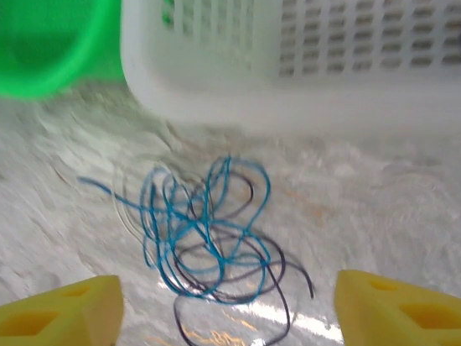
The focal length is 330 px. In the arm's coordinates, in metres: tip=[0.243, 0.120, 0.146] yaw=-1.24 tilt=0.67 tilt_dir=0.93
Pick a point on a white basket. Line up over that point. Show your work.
White basket: at (310, 46)
Spot straight below the gripper: (311, 234)
Error right in the image ≈ 0.007 m
Error up in the image ≈ 0.125 m
Image right, in the arm's axes = (cos(yaw), sin(yaw)) = (cos(-1.24), sin(-1.24)) = (0.325, -0.946)
Image up, in the arm's axes = (-sin(yaw), cos(yaw)) = (0.946, 0.325)
Move = error right * image right + error up * image up = 0.007 * (0.325, -0.946) + 0.125 * (0.946, 0.325) = (0.121, 0.034) m
Target = tip + move = (0.243, 0.120) + (0.121, 0.034) = (0.364, 0.154) m
Distance to move = sqrt(0.121^2 + 0.034^2) = 0.126 m
Lined up before moving (within 0.02 m)? 0.126 >= 0.02, so no
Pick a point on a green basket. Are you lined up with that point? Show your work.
Green basket: at (38, 23)
Spot straight below the gripper: (311, 234)
Error right in the image ≈ -0.256 m
Error up in the image ≈ 0.202 m
Image right, in the arm's axes = (cos(yaw), sin(yaw)) = (cos(-1.24), sin(-1.24)) = (0.325, -0.946)
Image up, in the arm's axes = (-sin(yaw), cos(yaw)) = (0.946, 0.325)
Move = error right * image right + error up * image up = -0.256 * (0.325, -0.946) + 0.202 * (0.946, 0.325) = (0.108, 0.308) m
Target = tip + move = (0.243, 0.120) + (0.108, 0.308) = (0.351, 0.428) m
Distance to move = sqrt(0.108^2 + 0.308^2) = 0.326 m
Lined up (within 0.02 m)? 0.326 >= 0.02, so no
